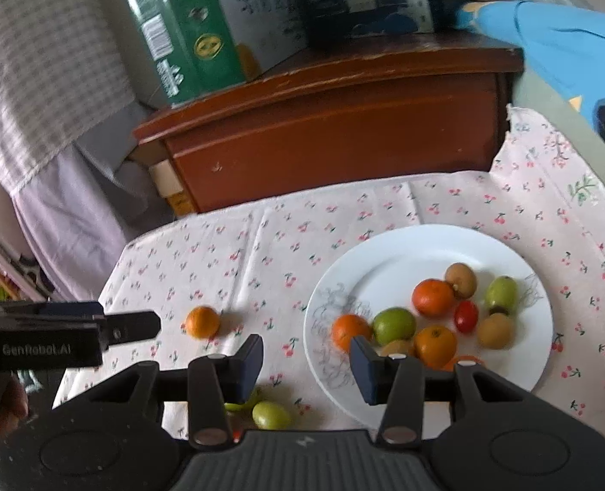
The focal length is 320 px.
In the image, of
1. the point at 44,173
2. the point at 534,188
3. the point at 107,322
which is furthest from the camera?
the point at 44,173

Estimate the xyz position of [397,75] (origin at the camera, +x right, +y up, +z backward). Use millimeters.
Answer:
(99, 181, -295)

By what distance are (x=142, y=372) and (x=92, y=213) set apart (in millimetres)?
606

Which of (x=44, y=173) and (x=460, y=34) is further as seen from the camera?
(x=44, y=173)

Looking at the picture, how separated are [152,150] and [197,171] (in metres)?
0.289

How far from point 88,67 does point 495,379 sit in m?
0.744

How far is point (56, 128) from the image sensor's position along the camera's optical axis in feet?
1.467

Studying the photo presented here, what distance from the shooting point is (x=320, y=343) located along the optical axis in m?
0.243

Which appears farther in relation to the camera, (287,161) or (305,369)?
(287,161)

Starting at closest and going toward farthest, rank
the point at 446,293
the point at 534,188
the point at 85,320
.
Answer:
1. the point at 85,320
2. the point at 446,293
3. the point at 534,188

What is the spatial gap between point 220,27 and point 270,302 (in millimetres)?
299

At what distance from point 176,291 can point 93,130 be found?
415 millimetres

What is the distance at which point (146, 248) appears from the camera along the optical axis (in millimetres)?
457

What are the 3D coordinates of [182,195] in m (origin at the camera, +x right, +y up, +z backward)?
(-0.246, 0.105, -0.622)

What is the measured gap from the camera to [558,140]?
0.217 m

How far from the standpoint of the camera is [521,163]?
0.968ft

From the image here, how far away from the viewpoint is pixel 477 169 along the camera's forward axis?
1.210 feet

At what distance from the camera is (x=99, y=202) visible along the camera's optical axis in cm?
53.2

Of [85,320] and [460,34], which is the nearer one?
[85,320]

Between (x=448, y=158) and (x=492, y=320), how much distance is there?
242 millimetres

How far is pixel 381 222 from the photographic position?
0.349 m

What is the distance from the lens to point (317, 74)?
0.307m

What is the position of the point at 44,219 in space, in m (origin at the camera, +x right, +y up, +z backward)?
(-0.549, 0.067, -0.519)
